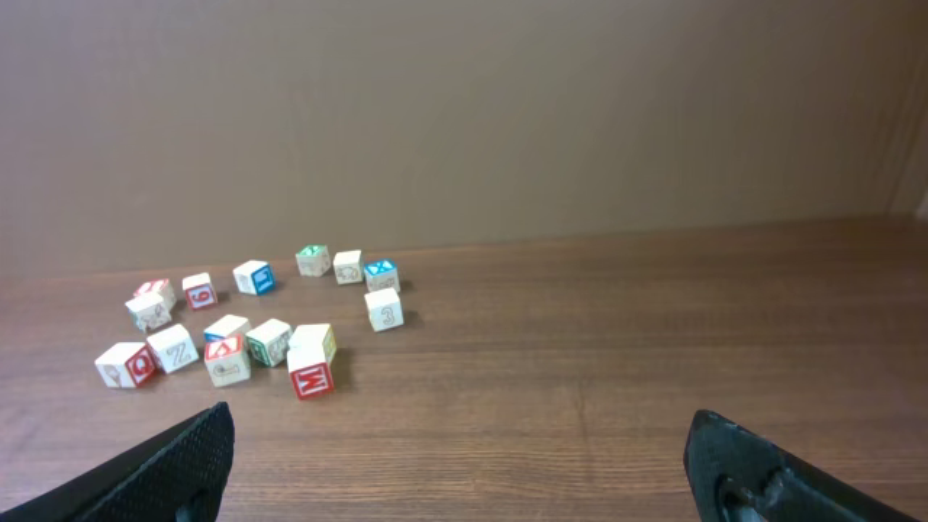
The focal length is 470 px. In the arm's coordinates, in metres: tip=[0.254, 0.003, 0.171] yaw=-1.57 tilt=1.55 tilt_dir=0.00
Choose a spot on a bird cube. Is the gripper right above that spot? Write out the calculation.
Bird cube: pixel (384, 311)
Where the gripper would land: below the image
Gap right in the image ≈ -0.089 m
Gap up in the image ≈ 0.321 m
Image right, in the arm's axes = (cos(yaw), sin(yaw)) = (cos(-1.57), sin(-1.57)) = (0.001, -1.000)
Image up, in the arm's axes = (-sin(yaw), cos(yaw)) = (1.000, 0.001)
Move = gap right × image right + gap up × image up = -0.089 × (0.001, -1.000) + 0.321 × (1.000, 0.001) = (0.321, 0.089) m
Goal = tip + move = (0.254, 0.003) + (0.321, 0.089) = (0.575, 0.092) m
Distance to move = √(0.321² + 0.089²) = 0.333 m
Lined up (within 0.02 m)? 0.333 ≥ 0.02, so no
